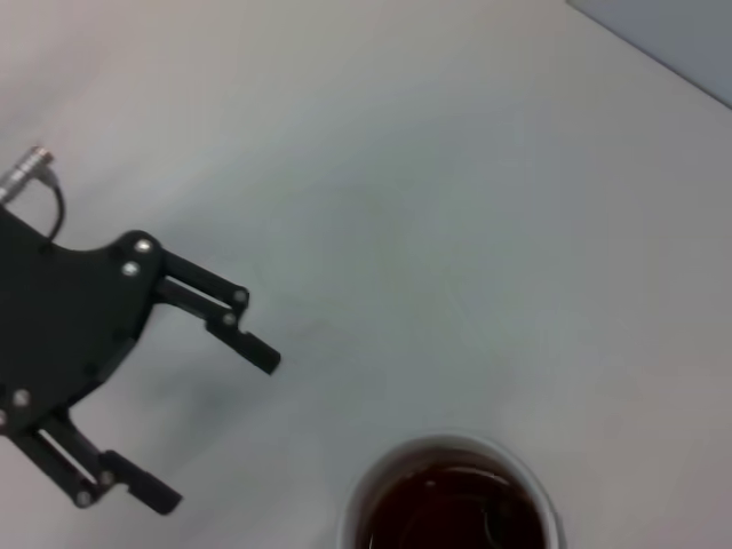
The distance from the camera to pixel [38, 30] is 0.54 m.
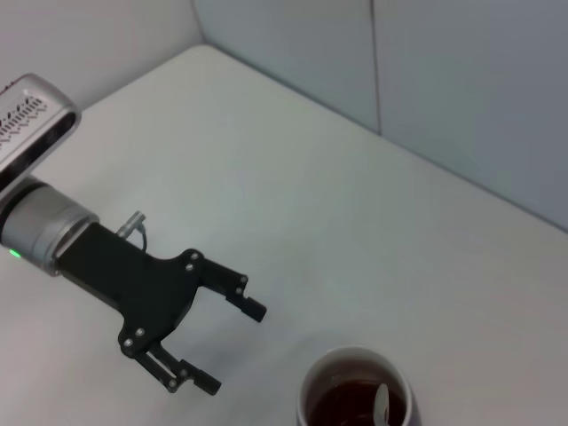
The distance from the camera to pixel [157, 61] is 0.85 m.
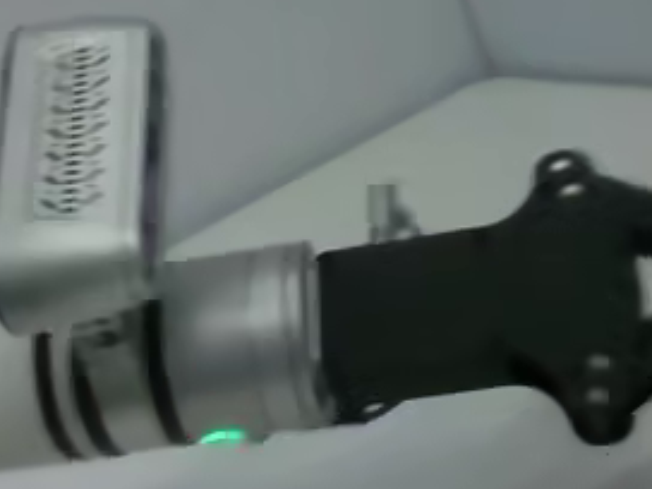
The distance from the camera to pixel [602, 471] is 0.50 m.
